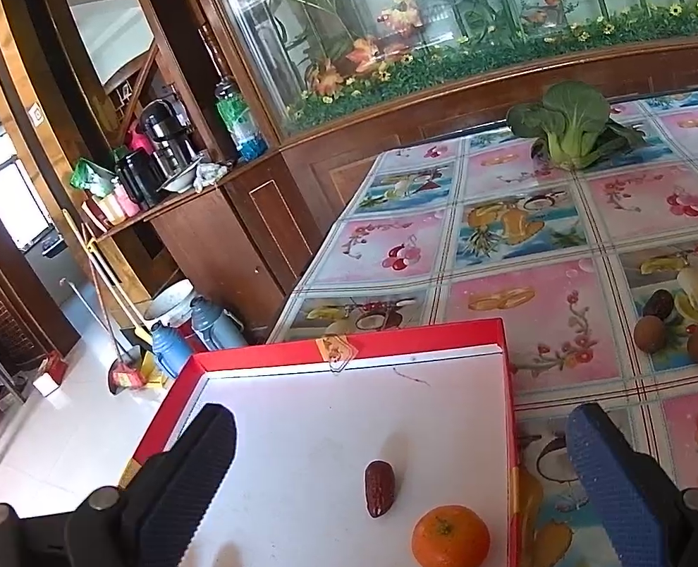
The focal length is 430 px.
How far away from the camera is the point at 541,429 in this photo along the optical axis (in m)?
0.214

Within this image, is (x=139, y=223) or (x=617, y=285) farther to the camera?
(x=139, y=223)

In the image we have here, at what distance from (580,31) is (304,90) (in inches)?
35.85

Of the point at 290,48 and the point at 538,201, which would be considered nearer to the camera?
the point at 538,201

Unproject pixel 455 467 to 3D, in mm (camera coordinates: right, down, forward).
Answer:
(55, 99, 213)

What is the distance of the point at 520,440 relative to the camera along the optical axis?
215 millimetres

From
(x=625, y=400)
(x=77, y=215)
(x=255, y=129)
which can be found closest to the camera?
(x=625, y=400)

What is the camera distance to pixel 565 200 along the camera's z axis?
394mm

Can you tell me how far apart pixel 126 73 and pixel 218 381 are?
18.385 ft

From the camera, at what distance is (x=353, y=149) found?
138.4 cm

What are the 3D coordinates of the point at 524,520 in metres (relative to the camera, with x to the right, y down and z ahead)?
(0.083, 0.117, 0.177)

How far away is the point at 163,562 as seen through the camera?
0.216 ft

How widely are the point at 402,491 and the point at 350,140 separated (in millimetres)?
1289

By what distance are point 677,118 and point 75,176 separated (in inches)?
78.96

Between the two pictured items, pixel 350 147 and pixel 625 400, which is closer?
pixel 625 400

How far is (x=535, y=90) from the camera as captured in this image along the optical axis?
1.104 m

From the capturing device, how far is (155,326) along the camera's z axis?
1.616m

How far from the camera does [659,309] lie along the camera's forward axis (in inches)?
8.75

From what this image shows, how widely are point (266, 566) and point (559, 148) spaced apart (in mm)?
470

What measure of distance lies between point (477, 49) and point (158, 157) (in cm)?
126.2

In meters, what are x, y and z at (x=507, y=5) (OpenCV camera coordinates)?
(0.456, -0.855, 1.063)

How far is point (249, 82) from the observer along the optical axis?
1344 millimetres

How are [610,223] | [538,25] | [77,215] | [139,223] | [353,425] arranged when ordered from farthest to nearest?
[139,223] > [77,215] > [538,25] > [610,223] > [353,425]
